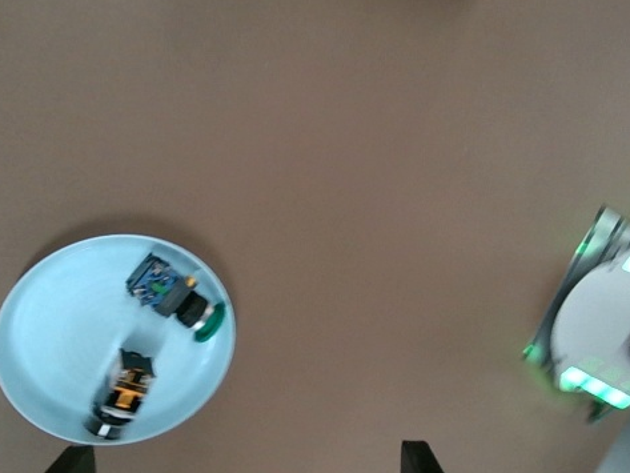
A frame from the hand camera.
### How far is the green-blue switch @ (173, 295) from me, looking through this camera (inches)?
15.7 inches

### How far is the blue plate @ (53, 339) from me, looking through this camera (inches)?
15.6 inches

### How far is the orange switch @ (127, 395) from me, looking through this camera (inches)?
15.8 inches

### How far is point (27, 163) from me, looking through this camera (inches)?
14.2 inches

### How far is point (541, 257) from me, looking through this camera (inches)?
23.3 inches

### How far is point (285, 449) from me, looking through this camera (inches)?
20.4 inches

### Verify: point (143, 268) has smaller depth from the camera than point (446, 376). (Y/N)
Y

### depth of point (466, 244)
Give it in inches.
21.4 inches

